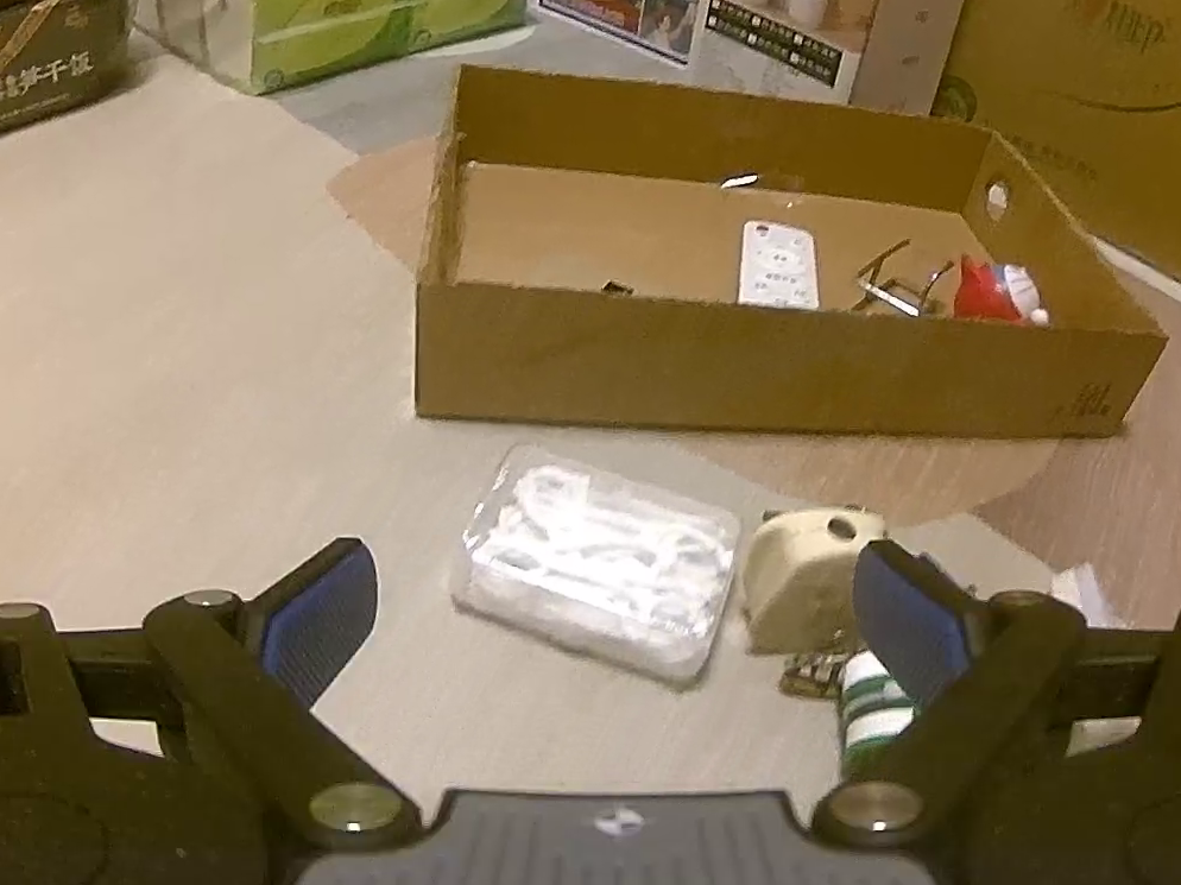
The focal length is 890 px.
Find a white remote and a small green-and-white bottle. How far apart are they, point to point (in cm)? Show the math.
White remote: pixel (778, 265), depth ≈ 44.4 cm
Small green-and-white bottle: pixel (873, 708), depth ≈ 24.2 cm
Offset in the image plane ≈ 14.8 cm
Depth offset = 44.4 - 24.2 = 20.2 cm
Distance = √(offset in the image plane² + depth offset²) = √(14.8² + 20.2²) = 25.0 cm
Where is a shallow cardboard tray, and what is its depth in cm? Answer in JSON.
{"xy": [760, 358], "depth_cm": 33.7}
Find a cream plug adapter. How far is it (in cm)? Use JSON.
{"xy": [802, 577], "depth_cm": 26.1}
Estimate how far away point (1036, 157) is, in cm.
58.6
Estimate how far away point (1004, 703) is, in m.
0.073
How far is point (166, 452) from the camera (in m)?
0.307
